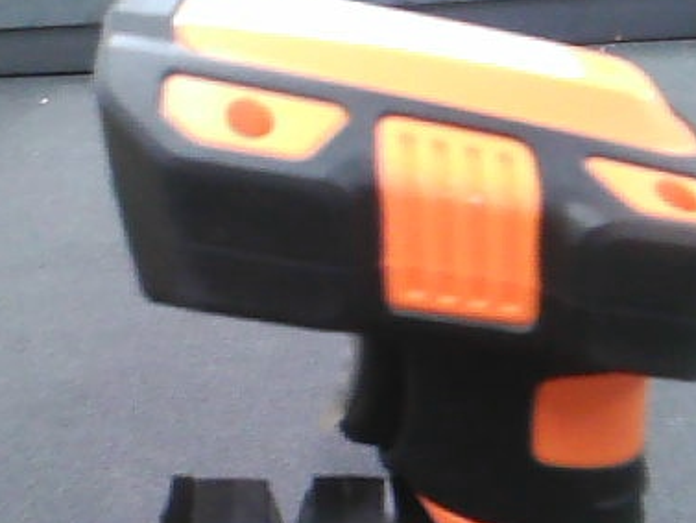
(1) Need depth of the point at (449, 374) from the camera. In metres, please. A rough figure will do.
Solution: 0.16 m.
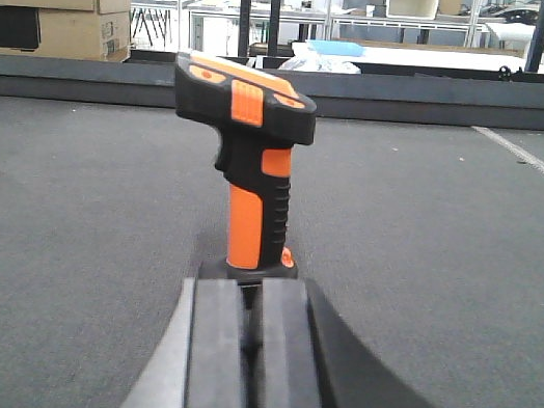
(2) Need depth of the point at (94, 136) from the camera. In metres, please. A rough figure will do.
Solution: 0.77 m.
